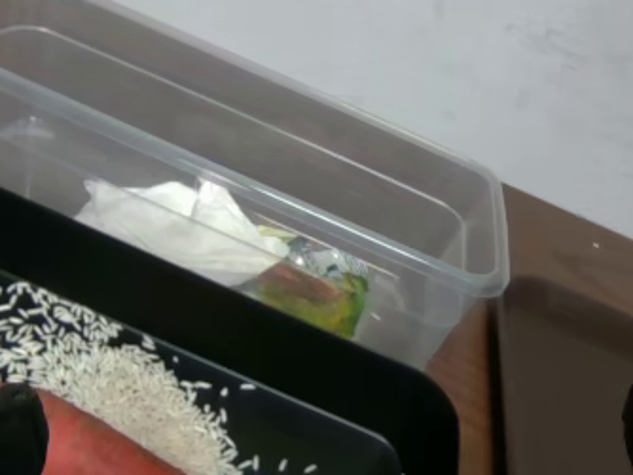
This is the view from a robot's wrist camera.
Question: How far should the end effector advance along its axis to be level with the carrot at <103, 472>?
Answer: 3.1 inches ahead.

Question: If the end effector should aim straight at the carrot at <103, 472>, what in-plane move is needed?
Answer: Correction is 3.2 inches left and 4.3 inches down.

